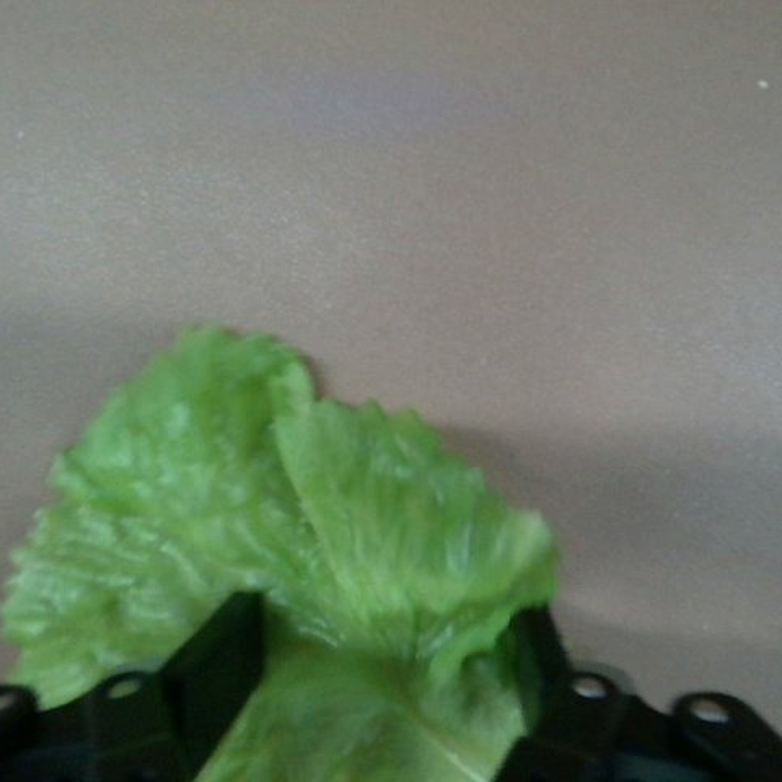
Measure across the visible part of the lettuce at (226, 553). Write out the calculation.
Actual size ≈ 11.9 cm
Edge pixels: (53, 469), (515, 695)
Apparent size = sqrt((515 - 53)^2 + (695 - 469)^2) = 514 px
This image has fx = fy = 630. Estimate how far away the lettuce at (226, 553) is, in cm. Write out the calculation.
Depth = focal length * actual size / apparent size = 630 * 11.9 / 514 = 14.6 cm
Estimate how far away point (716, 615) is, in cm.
15.5
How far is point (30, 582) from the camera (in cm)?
14.5
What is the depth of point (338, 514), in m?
0.134
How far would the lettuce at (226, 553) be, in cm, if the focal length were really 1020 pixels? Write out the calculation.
Depth = focal length * actual size / apparent size = 1020 * 11.9 / 514 = 23.6 cm
